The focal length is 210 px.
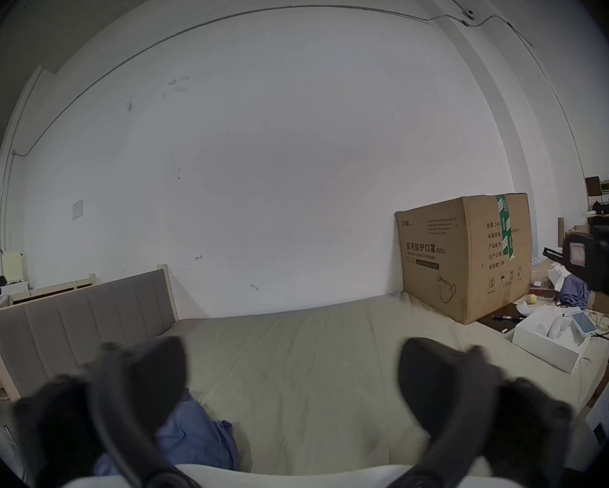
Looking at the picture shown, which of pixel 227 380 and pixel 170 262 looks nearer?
pixel 227 380

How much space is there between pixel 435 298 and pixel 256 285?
988 mm

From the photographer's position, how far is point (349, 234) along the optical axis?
3.986 feet

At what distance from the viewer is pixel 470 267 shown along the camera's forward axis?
61.9 centimetres

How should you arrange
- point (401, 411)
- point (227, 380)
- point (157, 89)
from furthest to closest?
point (157, 89), point (227, 380), point (401, 411)

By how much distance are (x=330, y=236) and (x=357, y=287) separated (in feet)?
1.18

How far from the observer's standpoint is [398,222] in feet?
3.92

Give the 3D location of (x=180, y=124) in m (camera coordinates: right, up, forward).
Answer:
(-0.882, 0.863, 1.154)

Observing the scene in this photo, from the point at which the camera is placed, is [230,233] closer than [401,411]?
No

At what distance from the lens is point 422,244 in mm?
957

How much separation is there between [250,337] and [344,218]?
82.8 centimetres

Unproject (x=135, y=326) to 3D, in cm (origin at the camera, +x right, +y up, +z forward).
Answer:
(-84.4, -42.4, 76.0)

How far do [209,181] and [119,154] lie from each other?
0.95 metres

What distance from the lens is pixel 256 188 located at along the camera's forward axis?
119.2cm

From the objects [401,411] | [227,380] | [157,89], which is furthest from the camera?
[157,89]

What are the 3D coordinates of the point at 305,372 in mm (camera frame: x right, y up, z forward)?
(6, -406, 581)

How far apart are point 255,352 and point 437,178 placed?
1.49m

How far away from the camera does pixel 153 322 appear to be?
905mm

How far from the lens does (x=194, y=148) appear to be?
3.833 ft

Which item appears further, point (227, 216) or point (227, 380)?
point (227, 216)

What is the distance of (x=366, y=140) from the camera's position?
3.879 feet

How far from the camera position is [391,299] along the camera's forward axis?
1.11 meters

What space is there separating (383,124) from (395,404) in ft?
4.77
